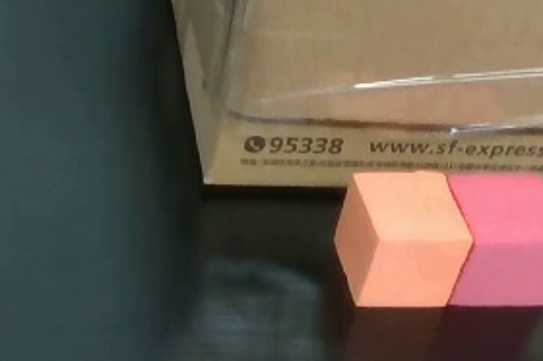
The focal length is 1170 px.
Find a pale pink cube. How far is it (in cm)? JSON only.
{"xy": [522, 231], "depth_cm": 42.7}
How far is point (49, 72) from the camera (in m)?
0.536
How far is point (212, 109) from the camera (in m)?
0.465
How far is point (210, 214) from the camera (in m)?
0.471
